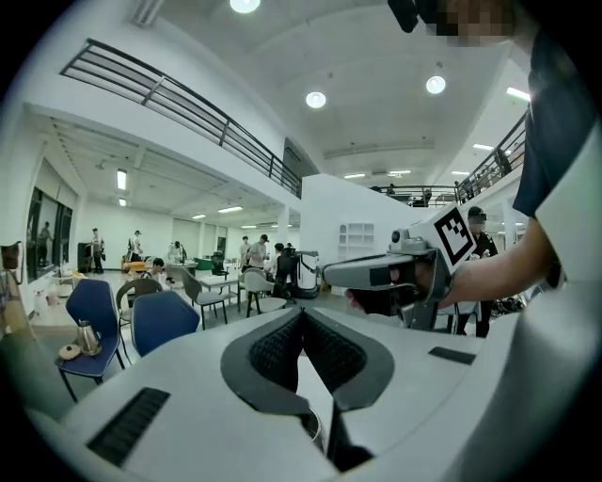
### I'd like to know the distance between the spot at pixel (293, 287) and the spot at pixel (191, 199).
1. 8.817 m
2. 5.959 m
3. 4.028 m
3

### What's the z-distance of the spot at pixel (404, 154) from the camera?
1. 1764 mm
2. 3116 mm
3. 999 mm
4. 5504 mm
4

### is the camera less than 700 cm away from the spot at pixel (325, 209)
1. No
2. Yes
2

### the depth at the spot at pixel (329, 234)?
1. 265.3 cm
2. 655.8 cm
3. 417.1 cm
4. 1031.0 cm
3

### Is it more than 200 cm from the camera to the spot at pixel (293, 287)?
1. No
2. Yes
2

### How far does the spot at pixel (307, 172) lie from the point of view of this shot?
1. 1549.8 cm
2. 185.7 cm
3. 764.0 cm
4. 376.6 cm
3

